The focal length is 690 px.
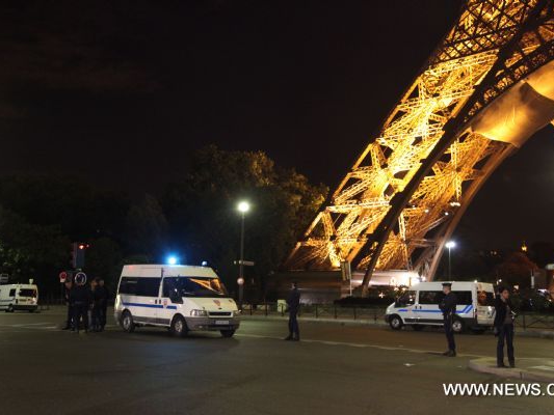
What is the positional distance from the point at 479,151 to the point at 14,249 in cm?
3702

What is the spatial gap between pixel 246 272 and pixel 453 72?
19917mm

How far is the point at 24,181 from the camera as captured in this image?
7035cm

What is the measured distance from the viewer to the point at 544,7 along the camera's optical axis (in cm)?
4075

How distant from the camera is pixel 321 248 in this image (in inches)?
1783

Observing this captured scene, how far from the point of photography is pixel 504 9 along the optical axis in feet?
143

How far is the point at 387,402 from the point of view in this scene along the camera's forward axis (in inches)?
371

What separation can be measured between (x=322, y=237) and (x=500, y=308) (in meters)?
34.0

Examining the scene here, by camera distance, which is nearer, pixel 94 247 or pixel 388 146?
pixel 388 146

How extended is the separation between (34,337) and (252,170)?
3541cm

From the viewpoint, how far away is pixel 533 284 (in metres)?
42.7

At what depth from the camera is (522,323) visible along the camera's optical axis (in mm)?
27338

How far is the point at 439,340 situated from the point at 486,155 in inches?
1081

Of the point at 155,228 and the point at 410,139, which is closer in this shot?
the point at 410,139

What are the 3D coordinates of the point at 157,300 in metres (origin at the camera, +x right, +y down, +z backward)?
(-3.63, 2.82, -21.06)

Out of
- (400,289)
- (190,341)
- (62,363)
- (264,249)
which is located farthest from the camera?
(264,249)

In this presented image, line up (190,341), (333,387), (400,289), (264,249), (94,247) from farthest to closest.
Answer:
(94,247) > (264,249) > (400,289) > (190,341) > (333,387)

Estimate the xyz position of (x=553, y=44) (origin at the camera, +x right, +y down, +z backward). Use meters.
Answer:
(15.41, -9.12, -38.23)

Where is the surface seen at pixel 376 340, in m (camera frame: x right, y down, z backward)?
(2.95, 3.95, -20.40)

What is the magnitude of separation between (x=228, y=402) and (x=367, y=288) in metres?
33.1

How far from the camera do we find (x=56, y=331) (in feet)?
74.7

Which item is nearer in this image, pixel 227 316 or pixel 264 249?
pixel 227 316

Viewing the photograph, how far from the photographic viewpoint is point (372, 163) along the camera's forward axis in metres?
44.6
